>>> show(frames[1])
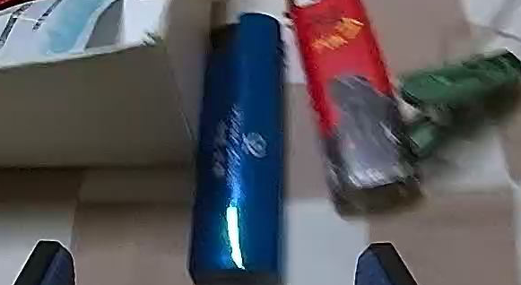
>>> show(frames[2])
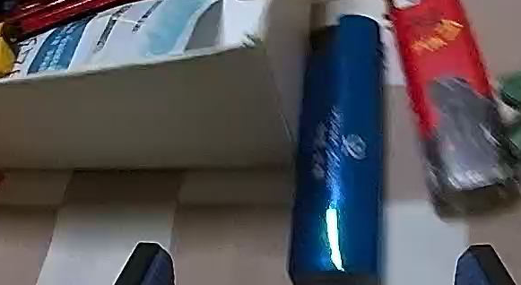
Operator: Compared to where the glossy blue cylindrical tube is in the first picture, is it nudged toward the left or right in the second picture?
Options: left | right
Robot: right
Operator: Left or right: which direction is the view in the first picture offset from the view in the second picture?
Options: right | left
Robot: right
